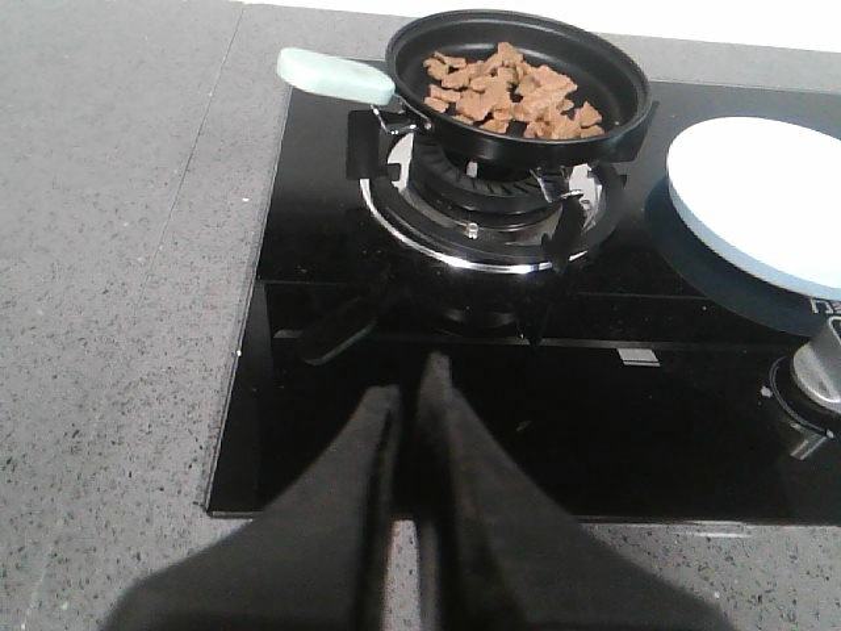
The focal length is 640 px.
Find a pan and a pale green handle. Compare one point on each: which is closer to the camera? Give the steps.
Pan: pixel (611, 82), depth ~ 42.9 cm
Pale green handle: pixel (317, 72), depth ~ 31.4 cm
Comparison: 31.4 < 42.9
Closer: pale green handle
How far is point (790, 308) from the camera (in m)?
0.404
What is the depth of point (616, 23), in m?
0.671
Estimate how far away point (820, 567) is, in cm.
29.2
